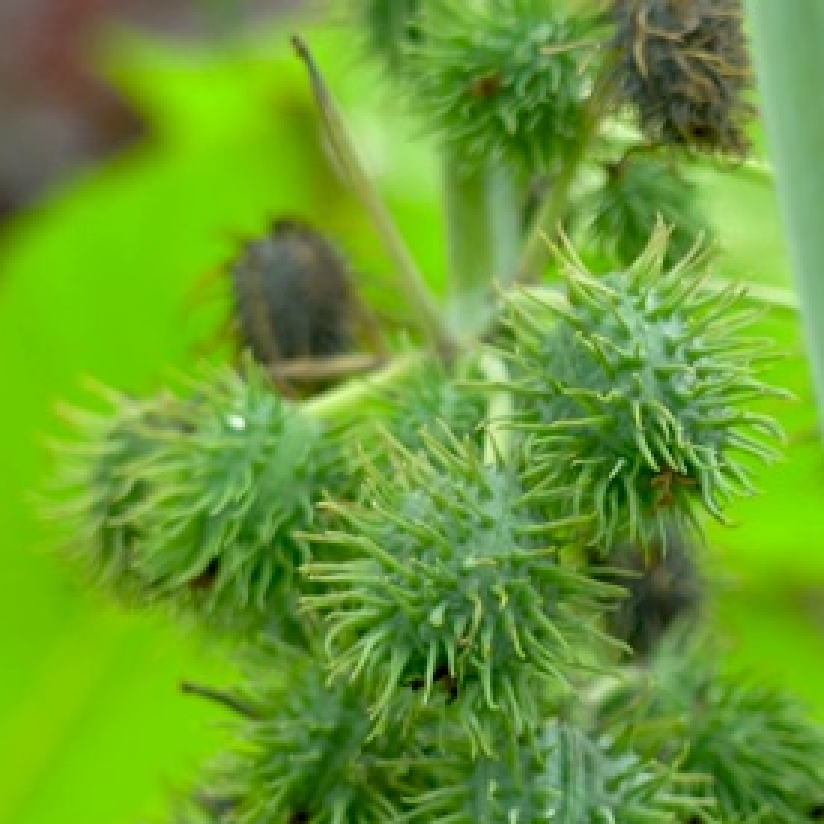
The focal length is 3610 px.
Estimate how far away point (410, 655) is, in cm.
29.9
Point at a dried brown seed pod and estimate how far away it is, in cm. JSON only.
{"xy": [297, 303], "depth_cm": 33.8}
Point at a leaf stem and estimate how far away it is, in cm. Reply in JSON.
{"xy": [374, 207], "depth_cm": 32.5}
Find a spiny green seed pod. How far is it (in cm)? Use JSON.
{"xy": [640, 395], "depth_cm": 30.1}
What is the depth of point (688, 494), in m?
0.304
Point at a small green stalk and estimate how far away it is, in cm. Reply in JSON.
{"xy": [479, 243], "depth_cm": 33.0}
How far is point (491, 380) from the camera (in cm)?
31.0
